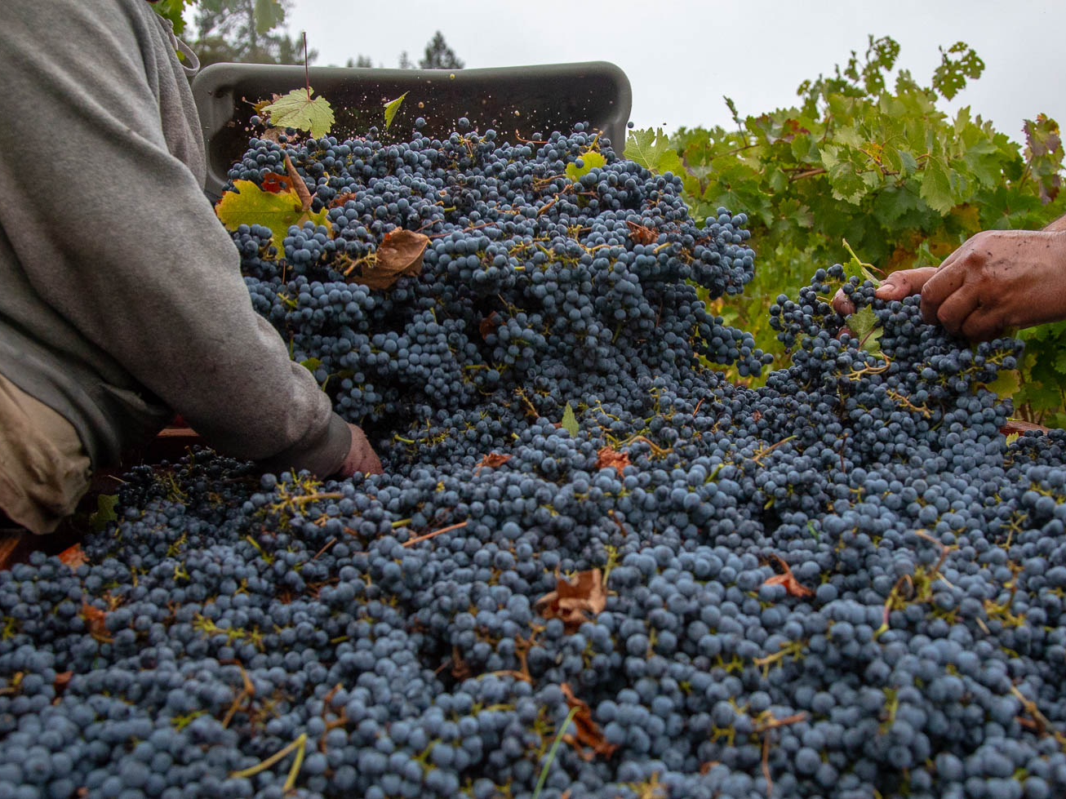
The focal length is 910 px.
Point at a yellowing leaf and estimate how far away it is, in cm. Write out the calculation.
Position in the image: (264, 210)
Edge pixels: (219, 202), (327, 223)
Size in the image = √((327 - 219)² + (223 - 202)²) = 110 px
Physical size ≈ 16.9 cm
Depth = focal length × physical size / size in the image = 910 × 16.9 / 110 = 139.8 cm
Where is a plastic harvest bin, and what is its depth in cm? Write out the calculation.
Position in the image: (426, 97)
Edge pixels: (200, 105), (628, 97)
Size in the image = √((628 - 200)² + (105 - 97)²) = 428 px
Physical size ≈ 93.2 cm
Depth = focal length × physical size / size in the image = 910 × 93.2 / 428 = 198.2 cm
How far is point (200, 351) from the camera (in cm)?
111.2
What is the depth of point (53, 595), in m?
1.038
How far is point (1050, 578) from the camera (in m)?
0.988
